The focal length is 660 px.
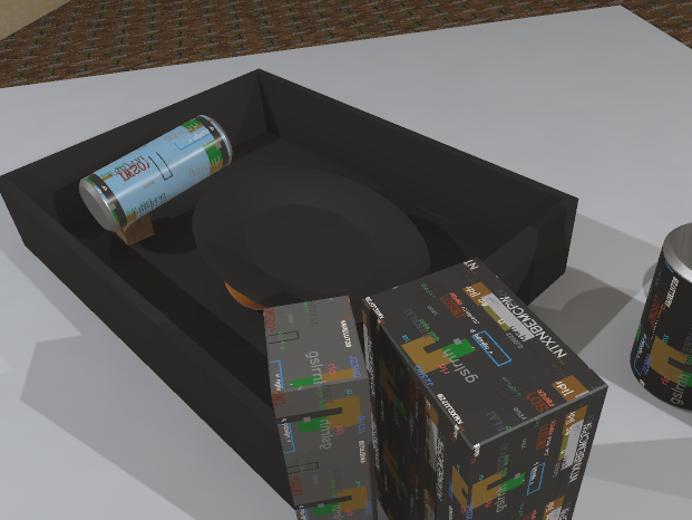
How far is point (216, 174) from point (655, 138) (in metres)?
0.48

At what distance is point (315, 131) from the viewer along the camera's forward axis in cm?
70.9

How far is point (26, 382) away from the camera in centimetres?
50.3

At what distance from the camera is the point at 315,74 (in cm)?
90.6

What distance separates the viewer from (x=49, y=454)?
45.0cm

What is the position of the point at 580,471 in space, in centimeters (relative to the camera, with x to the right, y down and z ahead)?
(10.4, 9.3, 29.3)

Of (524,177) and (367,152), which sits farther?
(367,152)

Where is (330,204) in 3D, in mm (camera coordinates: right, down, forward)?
(-13, -47, 563)

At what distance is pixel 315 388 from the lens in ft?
0.84

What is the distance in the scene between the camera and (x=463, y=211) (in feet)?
1.97

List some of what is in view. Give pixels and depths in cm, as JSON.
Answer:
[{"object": "box", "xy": [475, 404], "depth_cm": 25.5}]

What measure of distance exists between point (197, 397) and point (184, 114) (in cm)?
35.4

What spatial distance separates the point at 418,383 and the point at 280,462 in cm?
14.4

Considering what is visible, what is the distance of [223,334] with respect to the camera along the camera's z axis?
20.63 inches

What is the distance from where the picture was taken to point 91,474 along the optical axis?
43.6cm

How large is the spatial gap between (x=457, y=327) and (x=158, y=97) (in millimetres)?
705
